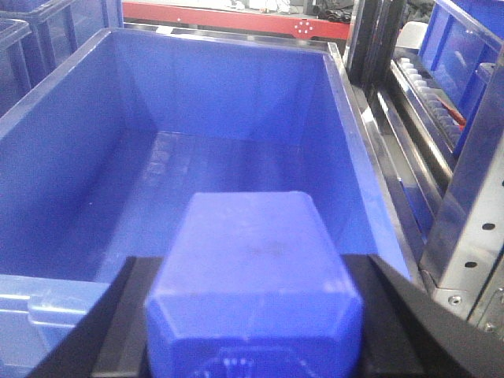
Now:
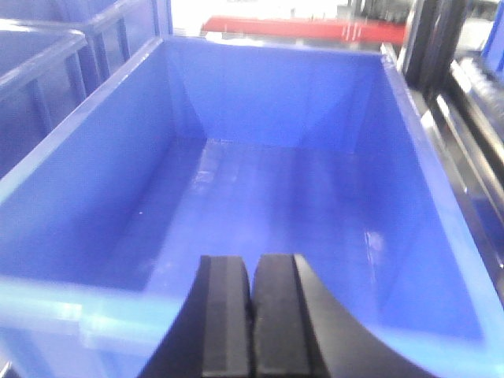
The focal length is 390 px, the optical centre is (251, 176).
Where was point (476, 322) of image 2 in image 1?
hidden
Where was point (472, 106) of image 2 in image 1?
[408, 102]
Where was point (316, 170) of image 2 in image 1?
[264, 162]
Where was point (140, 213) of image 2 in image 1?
[90, 203]
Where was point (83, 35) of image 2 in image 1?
[26, 24]
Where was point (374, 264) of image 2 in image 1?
hidden
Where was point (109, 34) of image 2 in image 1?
[54, 23]
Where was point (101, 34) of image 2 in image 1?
[46, 23]
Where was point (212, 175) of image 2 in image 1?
[162, 166]
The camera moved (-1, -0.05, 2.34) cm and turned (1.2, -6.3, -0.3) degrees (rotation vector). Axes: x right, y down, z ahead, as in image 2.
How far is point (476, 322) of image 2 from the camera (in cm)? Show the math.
Same point in image 1: hidden, so can't triangulate
Depth by eye: about 22.4 cm
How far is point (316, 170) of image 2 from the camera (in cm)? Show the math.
Same point in image 1: (264, 162)
Lens distortion: small
Corrected for the turn = (264, 162) rotated by (-1.2, 6.3, 0.3) degrees = (307, 170)
Disparity in x = 307 - 316 = -9 px, too small to triangulate
Depth by eye: about 60.3 cm
